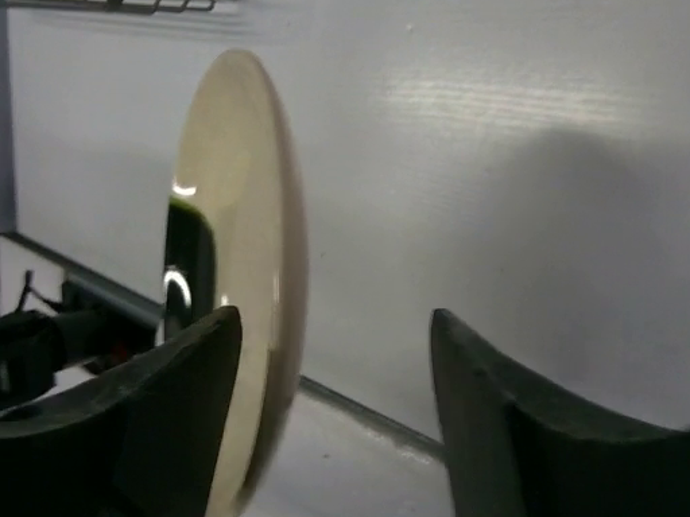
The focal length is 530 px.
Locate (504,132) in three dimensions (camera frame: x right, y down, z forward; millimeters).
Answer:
(97, -77, 319)

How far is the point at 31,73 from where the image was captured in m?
0.67

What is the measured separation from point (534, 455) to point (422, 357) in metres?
0.33

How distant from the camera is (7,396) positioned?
0.51 m

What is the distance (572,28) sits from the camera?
28.8 cm

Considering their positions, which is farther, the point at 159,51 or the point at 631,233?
the point at 159,51

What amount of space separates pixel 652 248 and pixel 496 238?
88 mm

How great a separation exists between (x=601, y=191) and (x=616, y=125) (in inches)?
1.43

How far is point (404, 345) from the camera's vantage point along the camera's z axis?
1.274ft

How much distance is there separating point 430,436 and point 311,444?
116mm

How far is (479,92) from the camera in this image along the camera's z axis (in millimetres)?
325

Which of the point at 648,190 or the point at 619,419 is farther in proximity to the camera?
the point at 648,190

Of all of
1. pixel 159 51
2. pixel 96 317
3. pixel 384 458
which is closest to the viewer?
pixel 384 458

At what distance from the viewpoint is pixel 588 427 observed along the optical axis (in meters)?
0.07

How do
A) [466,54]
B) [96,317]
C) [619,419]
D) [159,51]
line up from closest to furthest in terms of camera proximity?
[619,419], [466,54], [159,51], [96,317]

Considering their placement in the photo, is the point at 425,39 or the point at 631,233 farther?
the point at 425,39

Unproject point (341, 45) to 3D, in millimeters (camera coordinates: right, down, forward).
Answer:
(-2, -155, 381)

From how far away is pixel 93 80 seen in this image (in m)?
0.58

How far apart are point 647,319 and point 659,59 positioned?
0.14 meters

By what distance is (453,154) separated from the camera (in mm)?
342

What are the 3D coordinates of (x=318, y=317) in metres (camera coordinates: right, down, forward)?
(-0.021, 0.048, 0.436)

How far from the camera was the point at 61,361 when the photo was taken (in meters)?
0.57

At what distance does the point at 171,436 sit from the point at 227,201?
126 millimetres
